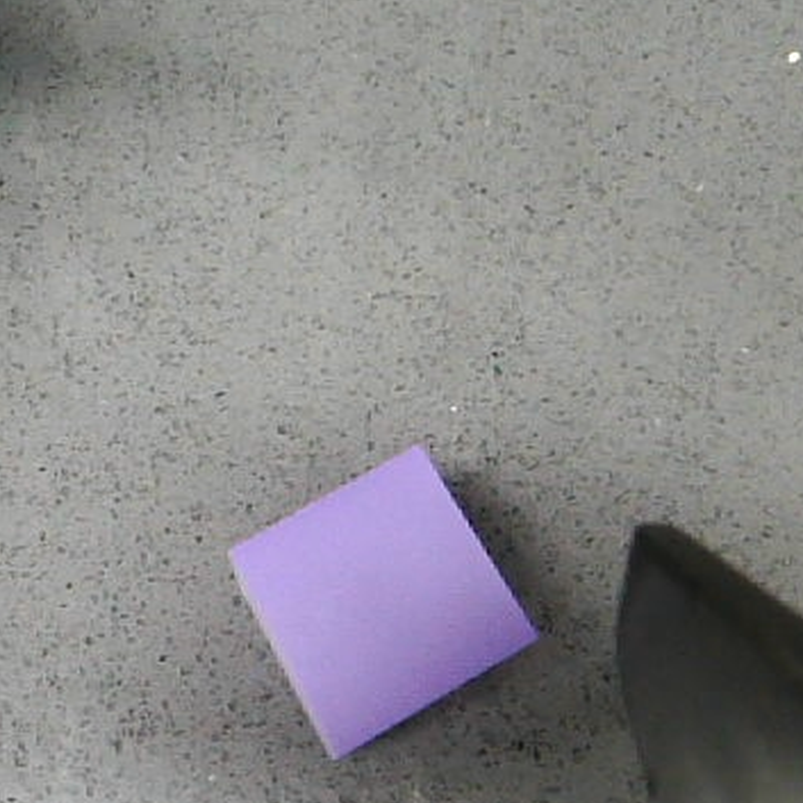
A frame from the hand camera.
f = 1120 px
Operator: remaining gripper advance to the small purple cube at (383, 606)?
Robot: 151 mm
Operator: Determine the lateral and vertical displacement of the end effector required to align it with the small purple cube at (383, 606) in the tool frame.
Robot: Right by 24 mm / down by 102 mm
